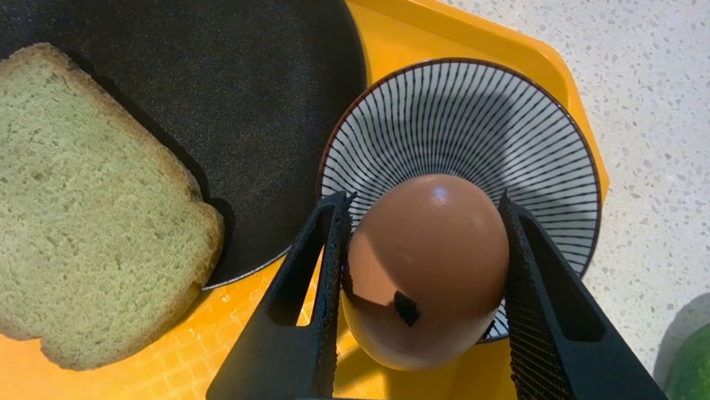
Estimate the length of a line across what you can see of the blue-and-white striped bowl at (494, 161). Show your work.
Physical span ≈ 10.0 cm
Opposite edges: (334, 130), (597, 182)
Apparent span = sqrt((597 - 334)^2 + (182 - 130)^2) = 268 px
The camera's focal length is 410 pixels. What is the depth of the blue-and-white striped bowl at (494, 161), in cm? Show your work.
Distance from the camera = focal length * physical span / apparent span = 410 * 10.0 / 268 = 15.3 cm
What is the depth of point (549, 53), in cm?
22.5
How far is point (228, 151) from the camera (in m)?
0.196
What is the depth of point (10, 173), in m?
0.170
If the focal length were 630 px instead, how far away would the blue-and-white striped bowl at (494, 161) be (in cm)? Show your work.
Distance from the camera = focal length * physical span / apparent span = 630 * 10.0 / 268 = 23.5 cm
